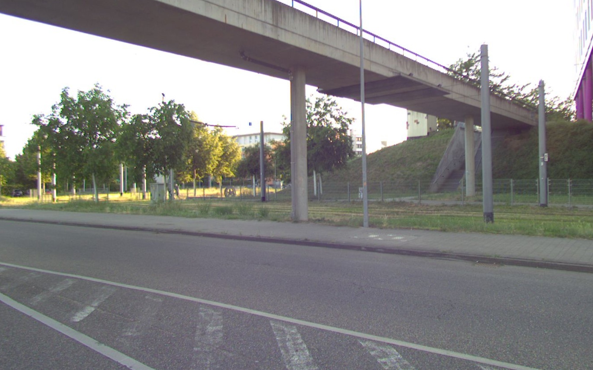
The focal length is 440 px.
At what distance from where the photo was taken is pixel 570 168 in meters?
31.1

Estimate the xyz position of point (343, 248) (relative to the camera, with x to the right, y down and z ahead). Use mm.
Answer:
(1164, 1528, 10889)

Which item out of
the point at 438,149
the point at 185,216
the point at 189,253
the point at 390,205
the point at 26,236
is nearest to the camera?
the point at 189,253

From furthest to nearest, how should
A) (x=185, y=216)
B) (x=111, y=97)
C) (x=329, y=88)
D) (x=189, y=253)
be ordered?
1. (x=111, y=97)
2. (x=329, y=88)
3. (x=185, y=216)
4. (x=189, y=253)

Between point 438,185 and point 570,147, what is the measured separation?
10.5m

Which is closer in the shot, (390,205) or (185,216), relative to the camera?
(185,216)

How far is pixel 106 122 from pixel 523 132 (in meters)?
35.1

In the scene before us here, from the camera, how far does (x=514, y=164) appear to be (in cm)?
3478

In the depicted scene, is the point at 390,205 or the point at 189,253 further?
the point at 390,205

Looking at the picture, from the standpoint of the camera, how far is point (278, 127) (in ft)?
122

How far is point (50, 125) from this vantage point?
92.3 ft

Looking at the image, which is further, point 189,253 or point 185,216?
point 185,216

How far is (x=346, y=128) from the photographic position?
3411 cm

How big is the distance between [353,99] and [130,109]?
16.4 meters

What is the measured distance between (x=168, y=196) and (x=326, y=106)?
13209 mm

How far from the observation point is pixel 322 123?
118ft

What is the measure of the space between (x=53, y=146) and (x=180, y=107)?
9645mm

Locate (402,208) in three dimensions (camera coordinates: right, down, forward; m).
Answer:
(6.20, 1.31, 25.83)

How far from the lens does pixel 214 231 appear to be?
14.7 m

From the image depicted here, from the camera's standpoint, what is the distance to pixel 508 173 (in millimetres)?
33949

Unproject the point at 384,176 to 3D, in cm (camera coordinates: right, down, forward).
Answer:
(826, -82, 4136)

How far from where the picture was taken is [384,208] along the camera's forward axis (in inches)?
1022

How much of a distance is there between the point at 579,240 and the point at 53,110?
28.5 m
